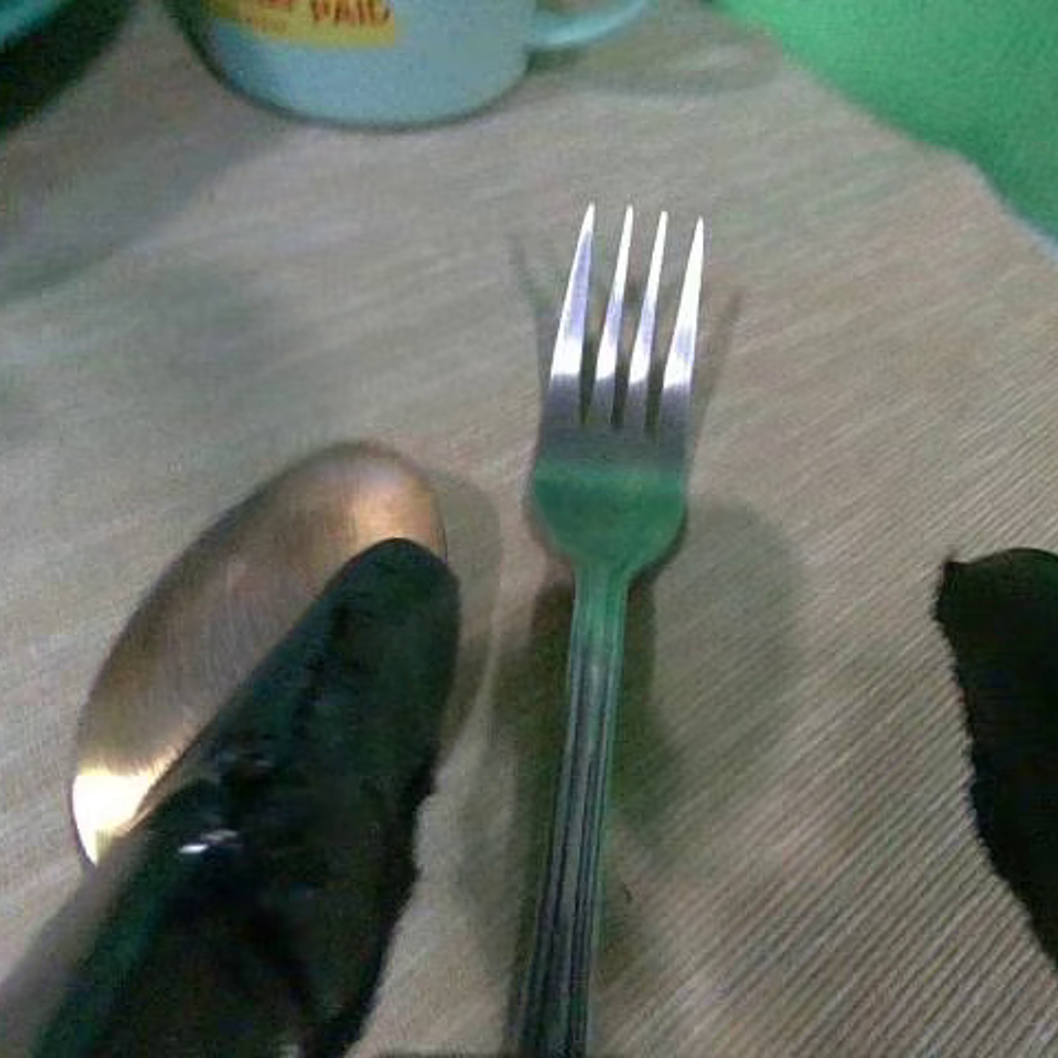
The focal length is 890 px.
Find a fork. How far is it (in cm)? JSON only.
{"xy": [609, 461], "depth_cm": 15.2}
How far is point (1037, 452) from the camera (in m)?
0.175
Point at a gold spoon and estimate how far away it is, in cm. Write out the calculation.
Location: (236, 589)
Edge pixels: (74, 762), (413, 466)
Size in the image = sqrt((413 - 74)**2 + (762 - 466)**2) = 450 px
True size ~ 6.2 cm
Depth = focal length * true size / size in the image = 890 * 6.2 / 450 = 12.3 cm
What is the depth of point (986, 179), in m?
0.227
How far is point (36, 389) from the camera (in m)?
0.146
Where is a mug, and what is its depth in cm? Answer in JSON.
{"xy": [325, 60], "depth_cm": 18.5}
